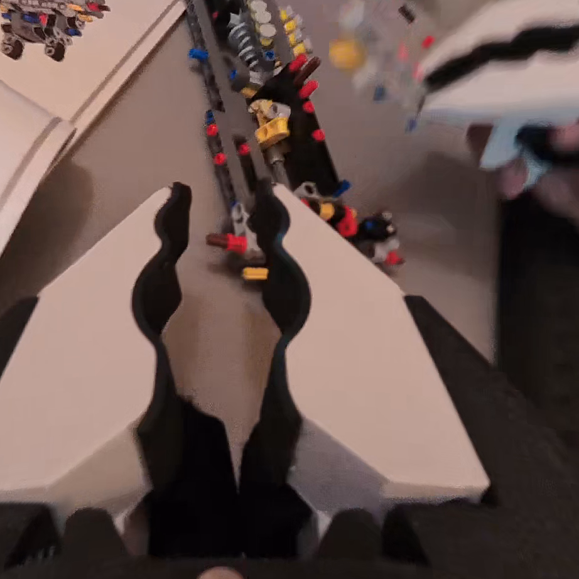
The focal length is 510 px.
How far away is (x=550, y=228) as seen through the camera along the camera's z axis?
14.71 inches

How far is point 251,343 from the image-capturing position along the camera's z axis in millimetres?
205

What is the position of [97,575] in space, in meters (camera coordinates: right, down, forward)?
(-0.020, 0.029, 0.052)

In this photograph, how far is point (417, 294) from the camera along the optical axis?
0.285 meters

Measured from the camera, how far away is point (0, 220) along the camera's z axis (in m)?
0.130

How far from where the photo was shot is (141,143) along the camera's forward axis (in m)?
0.208

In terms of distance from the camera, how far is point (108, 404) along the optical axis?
0.241 ft

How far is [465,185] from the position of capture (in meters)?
0.369

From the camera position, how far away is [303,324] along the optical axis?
0.091 metres

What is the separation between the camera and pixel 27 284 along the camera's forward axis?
0.515ft
